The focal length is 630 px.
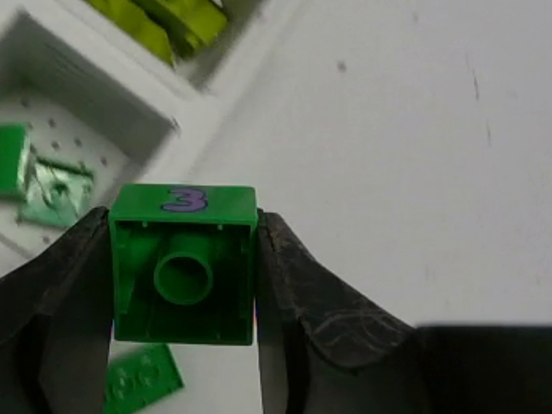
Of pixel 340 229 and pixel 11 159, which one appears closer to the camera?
pixel 11 159

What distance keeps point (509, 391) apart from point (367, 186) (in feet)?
1.306

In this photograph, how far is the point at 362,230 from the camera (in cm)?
42.6

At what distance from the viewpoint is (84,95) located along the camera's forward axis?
0.926ft

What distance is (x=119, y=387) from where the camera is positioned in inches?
13.83

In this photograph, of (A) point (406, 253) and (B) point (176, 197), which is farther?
(A) point (406, 253)

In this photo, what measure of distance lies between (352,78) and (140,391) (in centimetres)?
24.2

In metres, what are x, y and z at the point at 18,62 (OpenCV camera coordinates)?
(-0.124, -0.069, 0.283)

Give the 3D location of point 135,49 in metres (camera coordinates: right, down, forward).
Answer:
(-0.055, -0.062, 0.237)

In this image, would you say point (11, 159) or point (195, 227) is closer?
point (195, 227)

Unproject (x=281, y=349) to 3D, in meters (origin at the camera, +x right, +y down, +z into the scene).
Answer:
(0.001, 0.020, 0.092)

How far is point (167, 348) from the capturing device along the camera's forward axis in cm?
36.0

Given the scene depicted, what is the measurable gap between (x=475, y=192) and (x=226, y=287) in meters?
0.361

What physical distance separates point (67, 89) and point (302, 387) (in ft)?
0.835

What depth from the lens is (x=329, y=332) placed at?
0.079 m

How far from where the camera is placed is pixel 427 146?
0.449 metres

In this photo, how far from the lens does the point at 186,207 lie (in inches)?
5.30

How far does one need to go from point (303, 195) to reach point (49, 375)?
13.02 inches

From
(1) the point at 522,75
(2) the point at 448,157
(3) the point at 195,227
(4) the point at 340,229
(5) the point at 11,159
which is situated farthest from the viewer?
(1) the point at 522,75

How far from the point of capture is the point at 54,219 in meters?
0.317

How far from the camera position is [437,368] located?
0.041 meters

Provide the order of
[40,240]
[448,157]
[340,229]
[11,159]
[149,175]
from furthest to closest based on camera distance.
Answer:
[448,157] → [340,229] → [40,240] → [11,159] → [149,175]

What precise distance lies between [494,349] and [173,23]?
30.2cm
